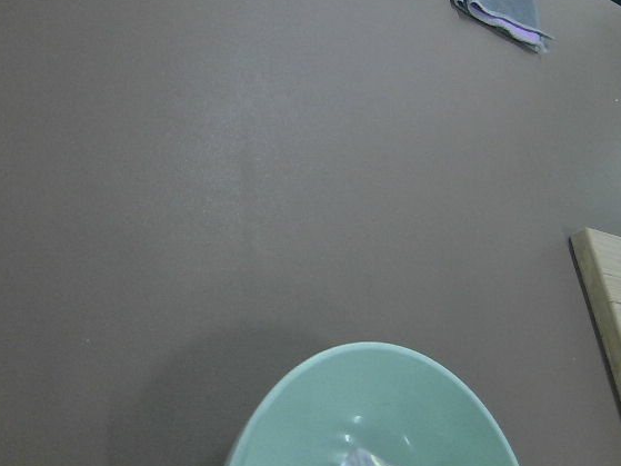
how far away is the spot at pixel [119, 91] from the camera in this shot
around 27.3 centimetres
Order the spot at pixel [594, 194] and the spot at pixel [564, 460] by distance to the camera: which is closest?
the spot at pixel [564, 460]
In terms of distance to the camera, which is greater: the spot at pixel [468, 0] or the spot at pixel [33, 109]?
the spot at pixel [468, 0]
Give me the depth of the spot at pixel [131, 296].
around 22.9 centimetres
